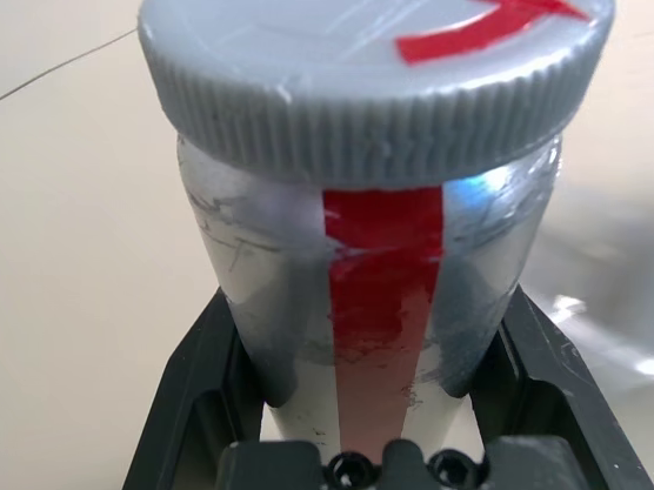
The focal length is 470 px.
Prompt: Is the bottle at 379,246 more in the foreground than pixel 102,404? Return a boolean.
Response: True

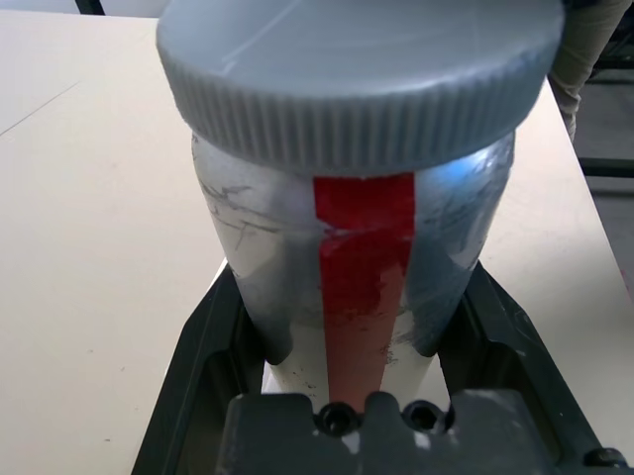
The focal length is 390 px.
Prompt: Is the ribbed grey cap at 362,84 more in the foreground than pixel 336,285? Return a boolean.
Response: True

